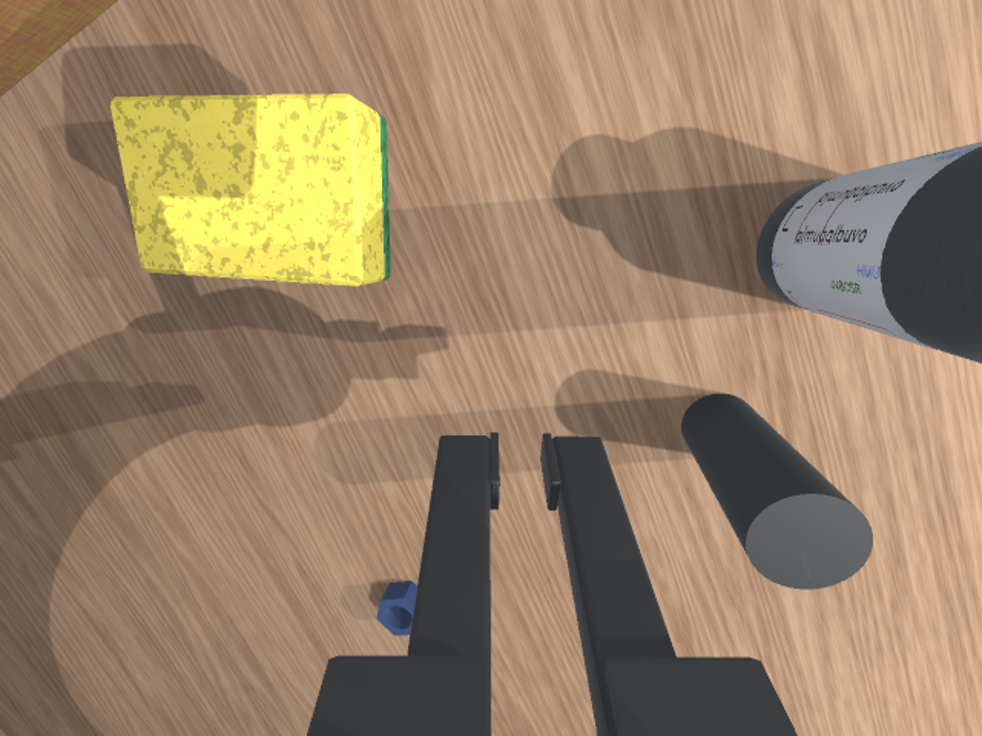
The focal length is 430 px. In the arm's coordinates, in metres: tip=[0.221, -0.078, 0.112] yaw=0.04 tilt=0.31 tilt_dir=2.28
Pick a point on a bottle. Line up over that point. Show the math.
Bottle: at (887, 250)
Spot straight below the gripper: (542, 360)
Offset right in the picture ≈ 0.083 m
Offset up in the picture ≈ 0.054 m
Picture right, in the arm's axes = (cos(yaw), sin(yaw)) = (cos(0.04), sin(0.04)) = (0.999, 0.040)
Picture up, in the arm's axes = (-sin(yaw), cos(yaw)) = (-0.040, 0.999)
Move = offset right * picture right + offset up * picture up = 0.083 * (0.999, 0.040) + 0.054 * (-0.040, 0.999) = (0.081, 0.057) m
Target = tip + move = (0.221, -0.078) + (0.081, 0.057) = (0.302, -0.021) m
Length of the move = sqrt(0.081^2 + 0.057^2) = 0.099 m
Lined up already (within 0.02 m)? 0.099 >= 0.02, so no
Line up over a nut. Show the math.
Nut: at (395, 614)
Spot straight below the gripper: (542, 360)
Offset right in the picture ≈ -0.079 m
Offset up in the picture ≈ -0.161 m
Picture right, in the arm's axes = (cos(yaw), sin(yaw)) = (cos(0.04), sin(0.04)) = (0.999, 0.040)
Picture up, in the arm's axes = (-sin(yaw), cos(yaw)) = (-0.040, 0.999)
Move = offset right * picture right + offset up * picture up = -0.079 * (0.999, 0.040) + (-0.161) * (-0.040, 0.999) = (-0.072, -0.164) m
Target = tip + move = (0.221, -0.078) + (-0.072, -0.164) = (0.149, -0.242) m
Length of the move = sqrt((-0.072)^2 + (-0.164)^2) = 0.179 m
Lined up already (within 0.02 m)? 0.179 >= 0.02, so no
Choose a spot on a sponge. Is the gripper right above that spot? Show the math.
Sponge: at (258, 186)
Spot straight below the gripper: (542, 360)
Offset right in the picture ≈ -0.114 m
Offset up in the picture ≈ 0.073 m
Picture right, in the arm's axes = (cos(yaw), sin(yaw)) = (cos(0.04), sin(0.04)) = (0.999, 0.040)
Picture up, in the arm's axes = (-sin(yaw), cos(yaw)) = (-0.040, 0.999)
Move = offset right * picture right + offset up * picture up = -0.114 * (0.999, 0.040) + 0.073 * (-0.040, 0.999) = (-0.117, 0.068) m
Target = tip + move = (0.221, -0.078) + (-0.117, 0.068) = (0.104, -0.010) m
Length of the move = sqrt((-0.117)^2 + 0.068^2) = 0.135 m
Lined up (within 0.02 m)? 0.135 >= 0.02, so no
